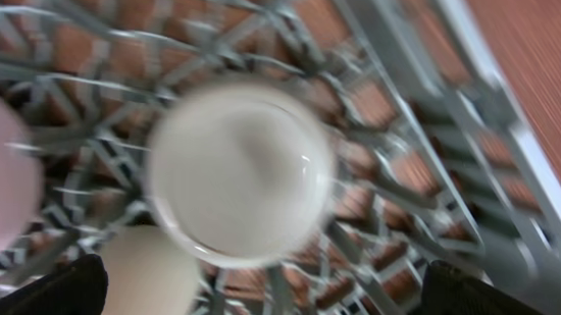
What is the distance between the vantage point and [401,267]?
0.284 metres

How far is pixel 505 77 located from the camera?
285 mm

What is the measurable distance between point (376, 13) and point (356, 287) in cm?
20.7

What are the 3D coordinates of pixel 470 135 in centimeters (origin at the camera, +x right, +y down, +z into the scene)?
(12.1, -1.4, 21.5)

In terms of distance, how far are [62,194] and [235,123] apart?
0.153 meters

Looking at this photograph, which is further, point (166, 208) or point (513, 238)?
point (513, 238)

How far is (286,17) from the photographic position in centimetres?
23.7

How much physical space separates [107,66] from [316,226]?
18.4 centimetres

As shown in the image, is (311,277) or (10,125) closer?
(10,125)

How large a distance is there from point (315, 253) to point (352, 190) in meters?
0.059

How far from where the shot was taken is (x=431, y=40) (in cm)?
19.1

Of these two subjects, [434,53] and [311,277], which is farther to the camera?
[311,277]

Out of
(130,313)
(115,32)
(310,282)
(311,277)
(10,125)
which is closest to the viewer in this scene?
(130,313)

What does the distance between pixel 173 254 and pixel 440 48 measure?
20.0 cm

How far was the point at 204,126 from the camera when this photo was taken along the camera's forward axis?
0.528ft

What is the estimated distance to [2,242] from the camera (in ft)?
0.604

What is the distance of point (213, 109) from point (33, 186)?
0.126 meters

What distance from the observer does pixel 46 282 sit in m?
0.071

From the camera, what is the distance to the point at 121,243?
0.201 meters

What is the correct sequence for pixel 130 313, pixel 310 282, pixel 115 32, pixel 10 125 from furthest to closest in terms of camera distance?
pixel 310 282
pixel 115 32
pixel 10 125
pixel 130 313

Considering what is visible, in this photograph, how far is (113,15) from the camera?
0.230 metres

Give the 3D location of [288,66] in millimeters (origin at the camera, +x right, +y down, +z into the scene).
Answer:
(5, -66, 242)

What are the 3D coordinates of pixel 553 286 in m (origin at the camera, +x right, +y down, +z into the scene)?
(0.181, 0.086, 0.226)
